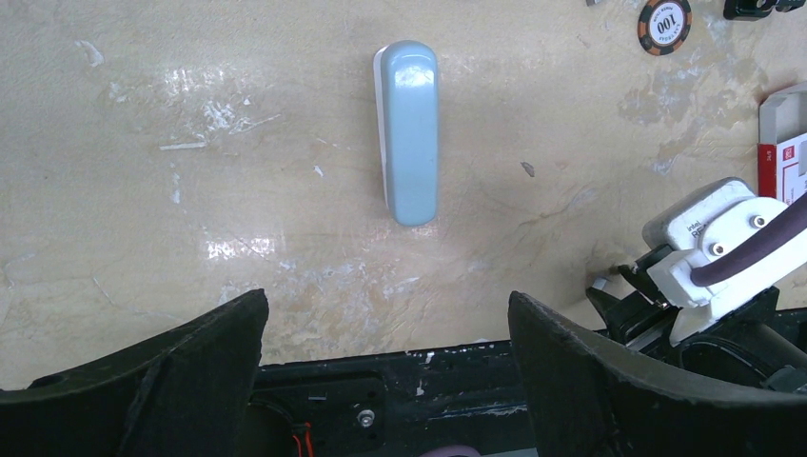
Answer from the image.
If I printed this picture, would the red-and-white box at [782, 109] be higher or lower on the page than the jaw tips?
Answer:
higher
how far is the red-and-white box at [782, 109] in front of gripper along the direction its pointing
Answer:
~20.2 centimeters
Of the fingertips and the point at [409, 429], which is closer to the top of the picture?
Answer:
the fingertips
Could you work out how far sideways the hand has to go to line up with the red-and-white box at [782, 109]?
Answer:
30.2 centimeters to the right
